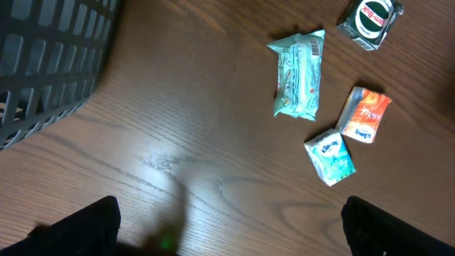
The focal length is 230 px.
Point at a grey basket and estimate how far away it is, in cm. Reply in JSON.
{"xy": [55, 31], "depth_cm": 16.9}
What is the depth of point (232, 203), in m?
0.38
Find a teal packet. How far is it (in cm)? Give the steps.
Location: (299, 48)
Edges: (289, 114), (296, 34)
Span in the image = √((296 - 289)² + (114 - 34)²) = 80 px
Physical span ≈ 10.8 cm
Distance from the camera = focal length × physical span / span in the image = 230 × 10.8 / 80 = 31.1 cm
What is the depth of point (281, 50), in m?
0.32
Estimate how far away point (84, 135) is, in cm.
33.8
